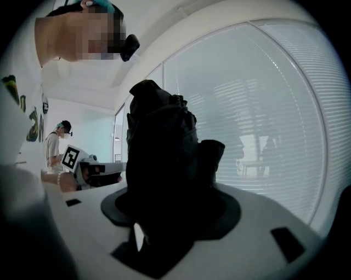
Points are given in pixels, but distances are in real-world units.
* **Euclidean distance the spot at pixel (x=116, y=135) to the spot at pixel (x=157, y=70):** 2017 mm
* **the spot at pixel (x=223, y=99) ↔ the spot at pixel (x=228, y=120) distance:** 137 mm
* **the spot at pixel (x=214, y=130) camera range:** 472 mm
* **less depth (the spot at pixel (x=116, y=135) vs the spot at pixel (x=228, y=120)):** The spot at pixel (x=228, y=120)
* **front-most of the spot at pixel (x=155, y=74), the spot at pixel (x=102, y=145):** The spot at pixel (x=155, y=74)
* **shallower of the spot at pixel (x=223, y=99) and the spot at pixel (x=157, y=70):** The spot at pixel (x=223, y=99)
